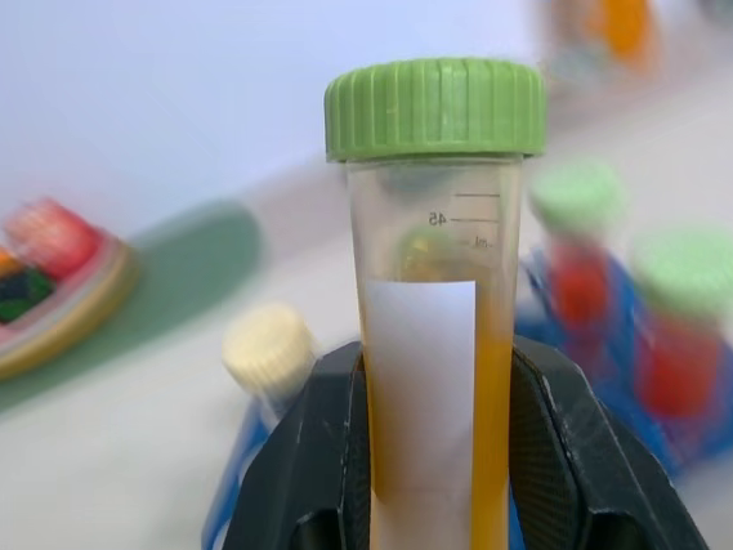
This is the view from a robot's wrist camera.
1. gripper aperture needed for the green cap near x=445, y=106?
1.2 centimetres
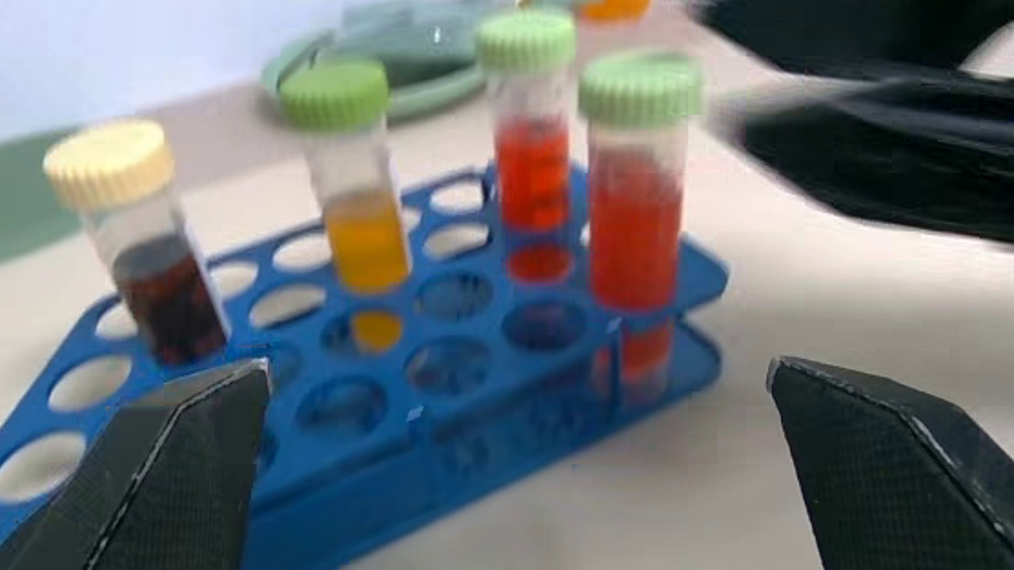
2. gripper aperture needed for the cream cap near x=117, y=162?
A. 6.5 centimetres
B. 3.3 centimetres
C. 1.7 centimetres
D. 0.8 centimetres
B.
